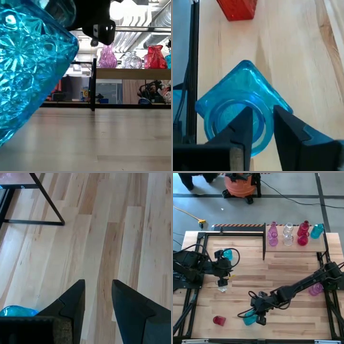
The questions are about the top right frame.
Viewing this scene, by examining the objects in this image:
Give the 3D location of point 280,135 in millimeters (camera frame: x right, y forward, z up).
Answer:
(12, 84, -27)

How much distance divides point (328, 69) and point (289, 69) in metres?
0.051

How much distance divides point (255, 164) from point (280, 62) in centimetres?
14.8

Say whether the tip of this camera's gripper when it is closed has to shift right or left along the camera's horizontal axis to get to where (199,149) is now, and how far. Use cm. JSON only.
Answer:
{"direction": "left", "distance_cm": 1.6}

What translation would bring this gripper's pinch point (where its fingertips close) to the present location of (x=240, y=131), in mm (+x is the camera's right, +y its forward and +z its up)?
(-11, -43, -2)

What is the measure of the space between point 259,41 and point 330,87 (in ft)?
0.418

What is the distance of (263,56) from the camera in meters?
0.243

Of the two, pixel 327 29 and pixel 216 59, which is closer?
pixel 327 29

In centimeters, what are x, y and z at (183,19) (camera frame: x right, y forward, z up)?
(-78.0, 154.4, 69.0)

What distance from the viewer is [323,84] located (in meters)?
0.206

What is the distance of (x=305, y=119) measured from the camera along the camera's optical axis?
0.663ft

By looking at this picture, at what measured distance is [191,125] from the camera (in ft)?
0.813

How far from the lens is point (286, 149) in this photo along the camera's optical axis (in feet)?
0.250

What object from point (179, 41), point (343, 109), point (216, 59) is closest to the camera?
point (343, 109)

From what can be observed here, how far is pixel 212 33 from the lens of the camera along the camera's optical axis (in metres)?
0.289

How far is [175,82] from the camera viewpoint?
1353 millimetres

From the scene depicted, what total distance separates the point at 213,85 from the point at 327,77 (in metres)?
0.176

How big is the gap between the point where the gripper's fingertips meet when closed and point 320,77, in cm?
13.1

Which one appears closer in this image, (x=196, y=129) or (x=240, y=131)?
(x=240, y=131)

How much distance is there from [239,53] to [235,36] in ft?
0.117

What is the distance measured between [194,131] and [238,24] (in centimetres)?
20.0

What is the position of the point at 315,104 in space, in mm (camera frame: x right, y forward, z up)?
(73, 203, -25)

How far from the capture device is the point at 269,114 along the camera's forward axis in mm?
109

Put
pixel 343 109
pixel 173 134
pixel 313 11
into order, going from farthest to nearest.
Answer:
pixel 313 11 > pixel 173 134 > pixel 343 109

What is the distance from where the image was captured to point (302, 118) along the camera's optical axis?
0.668ft

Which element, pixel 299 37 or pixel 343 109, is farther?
pixel 299 37

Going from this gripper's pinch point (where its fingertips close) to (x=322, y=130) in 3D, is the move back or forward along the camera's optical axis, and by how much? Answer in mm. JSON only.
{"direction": "forward", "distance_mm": 84}
